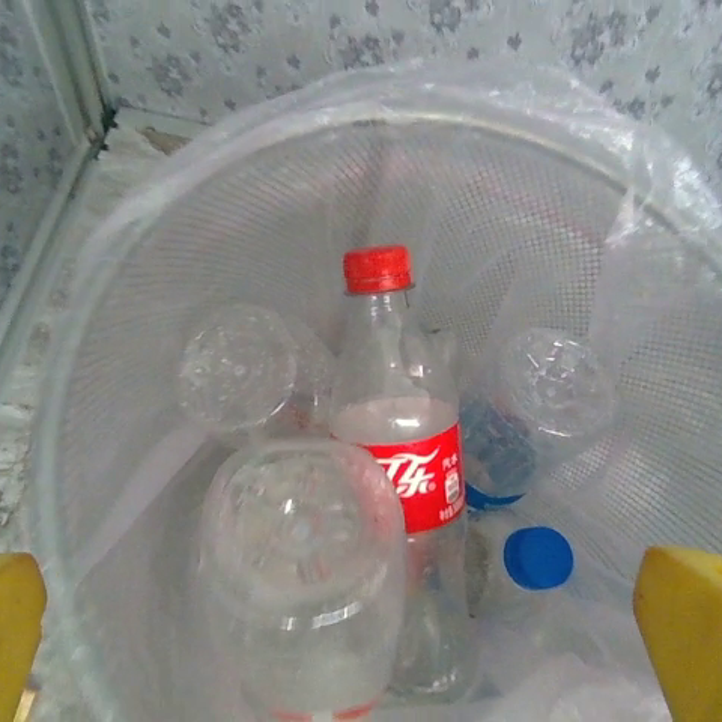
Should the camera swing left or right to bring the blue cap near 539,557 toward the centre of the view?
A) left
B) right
B)
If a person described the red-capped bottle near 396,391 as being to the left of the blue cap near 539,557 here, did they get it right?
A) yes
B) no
A)
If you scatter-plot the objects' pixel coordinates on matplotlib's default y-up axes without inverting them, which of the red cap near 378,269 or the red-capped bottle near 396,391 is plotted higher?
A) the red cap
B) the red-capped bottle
B)
